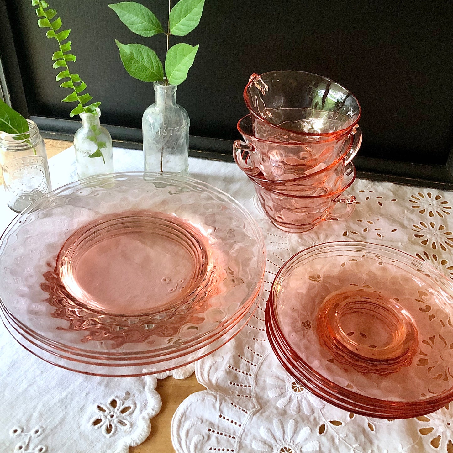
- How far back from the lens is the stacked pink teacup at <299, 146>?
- 54.0 centimeters.
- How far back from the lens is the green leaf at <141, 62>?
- 57.1 centimeters.
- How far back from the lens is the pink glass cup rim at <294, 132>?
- 51.0 centimeters.
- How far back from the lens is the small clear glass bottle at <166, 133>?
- 60.7 centimeters.
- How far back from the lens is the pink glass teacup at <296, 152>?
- 54.6 centimeters.
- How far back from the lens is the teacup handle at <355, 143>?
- 56.4 centimeters.
